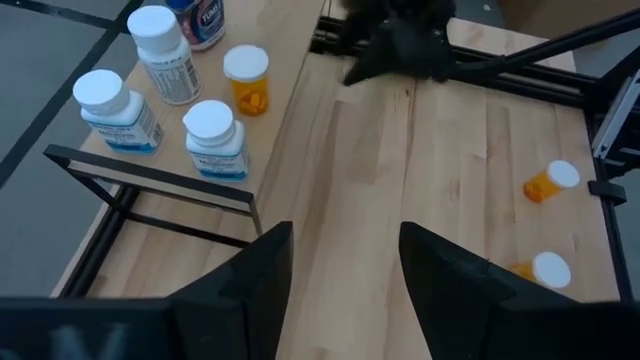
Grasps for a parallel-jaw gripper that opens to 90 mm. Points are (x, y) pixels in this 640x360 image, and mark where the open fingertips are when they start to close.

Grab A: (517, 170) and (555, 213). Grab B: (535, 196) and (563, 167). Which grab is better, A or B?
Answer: B

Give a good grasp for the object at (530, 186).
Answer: [[535, 165], [565, 198]]

